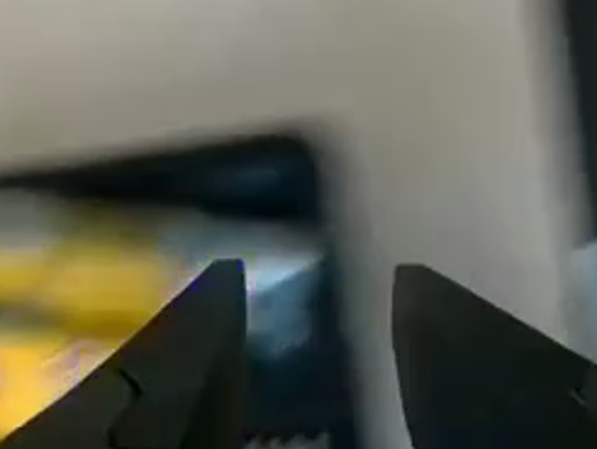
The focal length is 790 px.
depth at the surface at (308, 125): 0.22 m.
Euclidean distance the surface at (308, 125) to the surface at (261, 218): 0.03 m.
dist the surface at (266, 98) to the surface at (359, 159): 0.03 m.
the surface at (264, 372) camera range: 0.23 m.
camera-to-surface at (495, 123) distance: 0.22 m.
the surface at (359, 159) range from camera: 0.22 m.
